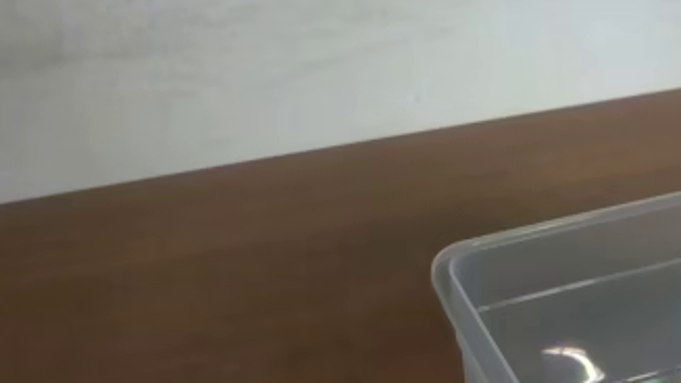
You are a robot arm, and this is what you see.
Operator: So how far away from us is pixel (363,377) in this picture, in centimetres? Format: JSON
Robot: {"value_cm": 35.7}
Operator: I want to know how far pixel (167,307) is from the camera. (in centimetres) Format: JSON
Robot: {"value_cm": 43.8}
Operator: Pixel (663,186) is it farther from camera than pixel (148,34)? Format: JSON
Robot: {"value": false}
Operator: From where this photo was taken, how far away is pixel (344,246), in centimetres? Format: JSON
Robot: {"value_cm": 47.4}
